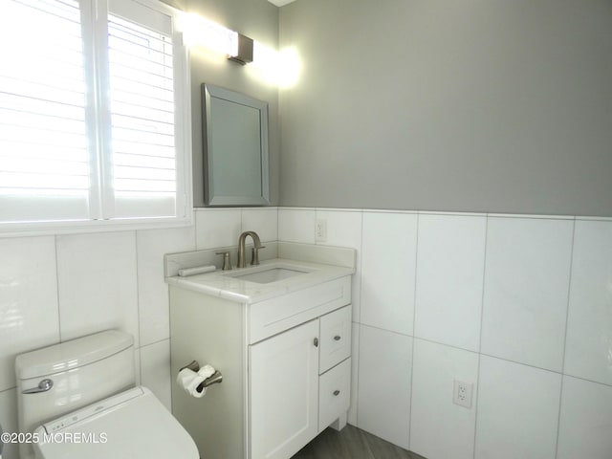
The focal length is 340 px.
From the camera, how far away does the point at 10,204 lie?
1119 mm

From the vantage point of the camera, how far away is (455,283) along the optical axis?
154 centimetres

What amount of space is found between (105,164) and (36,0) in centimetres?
56

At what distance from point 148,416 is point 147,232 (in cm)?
72

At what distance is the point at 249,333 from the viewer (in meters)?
1.26

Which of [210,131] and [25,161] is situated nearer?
[25,161]

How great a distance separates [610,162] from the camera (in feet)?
3.95

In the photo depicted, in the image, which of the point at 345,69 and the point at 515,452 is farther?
the point at 345,69

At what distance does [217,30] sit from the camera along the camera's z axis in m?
1.69

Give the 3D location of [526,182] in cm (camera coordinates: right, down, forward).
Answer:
(87, -19, 136)

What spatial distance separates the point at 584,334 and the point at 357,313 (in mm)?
949

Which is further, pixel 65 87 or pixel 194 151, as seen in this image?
pixel 194 151

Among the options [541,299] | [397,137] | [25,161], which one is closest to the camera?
[25,161]

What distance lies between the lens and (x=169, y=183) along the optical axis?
155cm

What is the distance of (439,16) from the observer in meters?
1.52

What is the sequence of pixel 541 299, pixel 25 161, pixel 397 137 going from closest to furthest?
1. pixel 25 161
2. pixel 541 299
3. pixel 397 137

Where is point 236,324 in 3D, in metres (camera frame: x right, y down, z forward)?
(-0.26, 0.36, 1.29)

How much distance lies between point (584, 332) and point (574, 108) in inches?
32.3

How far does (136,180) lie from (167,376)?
91 centimetres

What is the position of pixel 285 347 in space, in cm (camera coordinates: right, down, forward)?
(-8, 48, 141)

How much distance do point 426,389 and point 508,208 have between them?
0.91 metres

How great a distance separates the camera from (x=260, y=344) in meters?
1.30

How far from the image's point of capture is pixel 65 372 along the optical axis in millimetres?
1132
